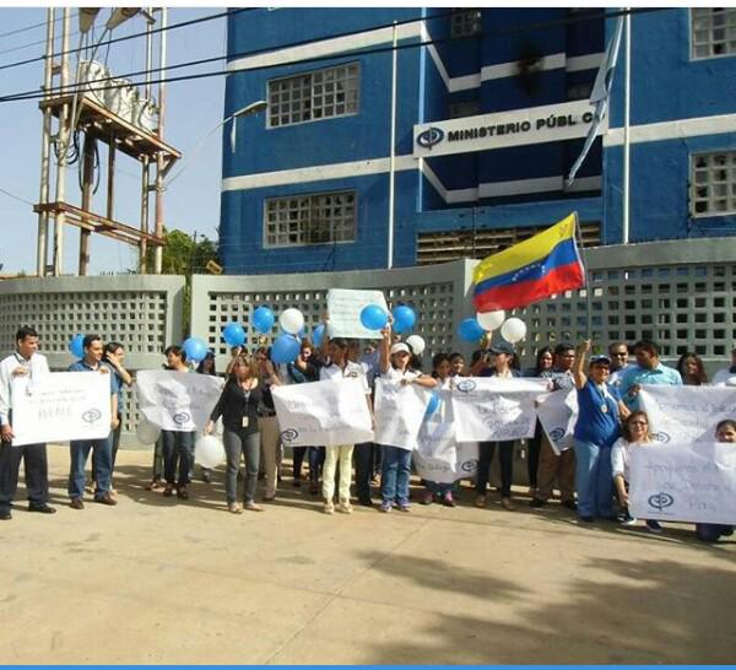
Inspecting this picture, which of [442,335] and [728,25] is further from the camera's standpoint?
[728,25]

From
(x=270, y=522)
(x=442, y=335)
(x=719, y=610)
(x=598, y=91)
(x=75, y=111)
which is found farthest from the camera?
(x=75, y=111)

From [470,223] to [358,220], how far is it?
2.59 meters

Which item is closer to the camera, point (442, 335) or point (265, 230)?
point (442, 335)

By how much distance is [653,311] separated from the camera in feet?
24.0

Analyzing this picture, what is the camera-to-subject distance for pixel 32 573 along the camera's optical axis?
14.3 ft

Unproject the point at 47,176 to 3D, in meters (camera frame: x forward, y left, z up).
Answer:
(16.25, 8.12, 4.02)

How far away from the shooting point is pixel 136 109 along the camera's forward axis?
18000mm

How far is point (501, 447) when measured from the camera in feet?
21.9

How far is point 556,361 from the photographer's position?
6.78 m

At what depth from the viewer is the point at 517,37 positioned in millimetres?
15742

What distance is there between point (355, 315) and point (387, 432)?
197 centimetres

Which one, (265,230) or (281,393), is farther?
(265,230)

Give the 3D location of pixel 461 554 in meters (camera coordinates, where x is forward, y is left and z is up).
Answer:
(4.92, -0.72, -1.68)

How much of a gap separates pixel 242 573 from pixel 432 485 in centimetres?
280

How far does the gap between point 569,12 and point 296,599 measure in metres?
15.7

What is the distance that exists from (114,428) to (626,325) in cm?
586

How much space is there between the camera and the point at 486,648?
335 centimetres

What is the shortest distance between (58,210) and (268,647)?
50.1ft

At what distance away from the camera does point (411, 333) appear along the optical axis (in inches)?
355

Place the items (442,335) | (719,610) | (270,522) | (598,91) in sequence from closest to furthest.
1. (719,610)
2. (270,522)
3. (442,335)
4. (598,91)

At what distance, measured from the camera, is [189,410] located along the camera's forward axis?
6828mm

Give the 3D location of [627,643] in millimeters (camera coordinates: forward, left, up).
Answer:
(3447, -1393, -1657)
